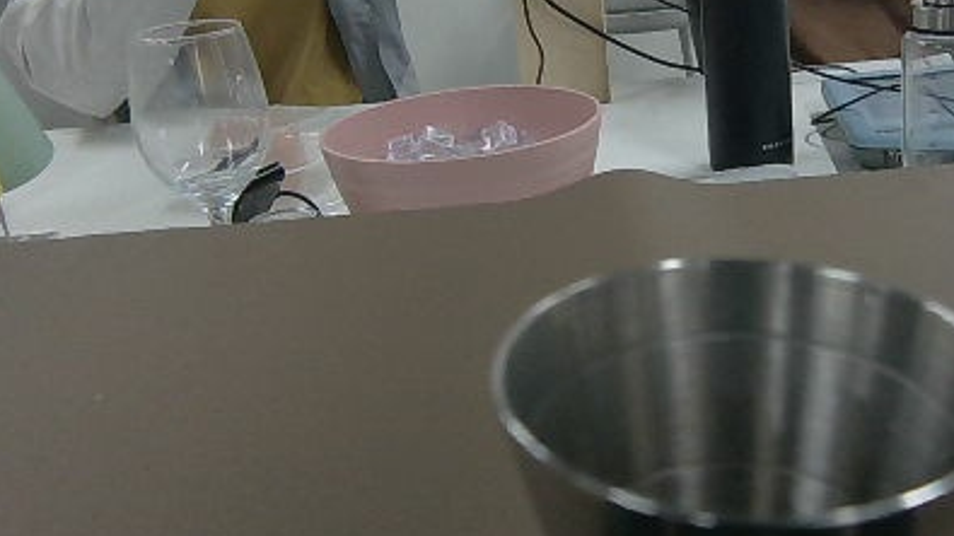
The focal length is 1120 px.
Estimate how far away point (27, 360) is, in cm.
44.8
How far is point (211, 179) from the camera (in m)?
0.650
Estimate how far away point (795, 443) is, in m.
0.213
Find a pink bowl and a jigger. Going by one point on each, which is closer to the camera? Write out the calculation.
Pink bowl: pixel (474, 109), depth ≈ 86.7 cm
Jigger: pixel (759, 443), depth ≈ 21.5 cm
Comparison: 21.5 < 86.7
Closer: jigger
